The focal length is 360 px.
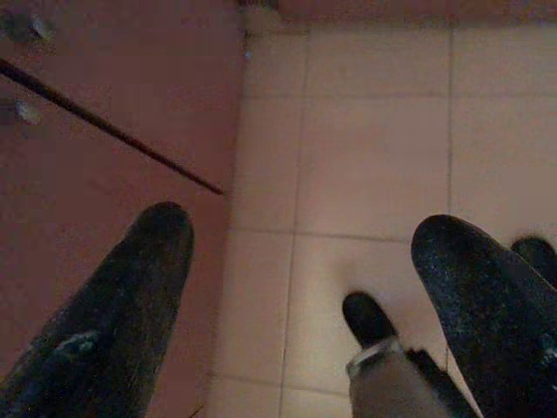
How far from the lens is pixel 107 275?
0.07 metres

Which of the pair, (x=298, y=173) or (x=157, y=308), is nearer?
(x=157, y=308)

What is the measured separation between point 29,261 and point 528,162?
2.448 ft

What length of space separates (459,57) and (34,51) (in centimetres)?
70.4

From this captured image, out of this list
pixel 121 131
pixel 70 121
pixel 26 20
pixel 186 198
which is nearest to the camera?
pixel 26 20

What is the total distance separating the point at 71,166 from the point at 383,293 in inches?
21.90

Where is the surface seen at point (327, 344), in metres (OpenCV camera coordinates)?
(0.087, 0.259, 0.667)

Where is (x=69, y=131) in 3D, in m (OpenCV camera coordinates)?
(-0.170, -0.062, 0.277)

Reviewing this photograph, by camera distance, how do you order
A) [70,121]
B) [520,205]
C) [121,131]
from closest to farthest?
1. [70,121]
2. [121,131]
3. [520,205]

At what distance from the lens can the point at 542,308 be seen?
60mm

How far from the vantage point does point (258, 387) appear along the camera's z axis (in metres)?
0.68

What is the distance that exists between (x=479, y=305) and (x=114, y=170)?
338 mm

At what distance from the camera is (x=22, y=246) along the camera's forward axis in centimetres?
24.1

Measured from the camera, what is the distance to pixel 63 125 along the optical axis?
0.891ft

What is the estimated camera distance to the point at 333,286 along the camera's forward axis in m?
0.68

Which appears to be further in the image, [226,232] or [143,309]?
[226,232]

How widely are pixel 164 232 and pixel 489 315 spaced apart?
2.86 inches

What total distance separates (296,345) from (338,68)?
569 mm

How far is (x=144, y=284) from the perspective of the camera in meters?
0.07

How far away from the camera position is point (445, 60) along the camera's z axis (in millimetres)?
684

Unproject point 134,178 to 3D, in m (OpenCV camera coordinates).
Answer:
(-0.156, -0.032, 0.370)

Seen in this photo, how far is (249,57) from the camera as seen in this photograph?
784mm

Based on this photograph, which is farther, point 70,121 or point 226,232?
point 226,232
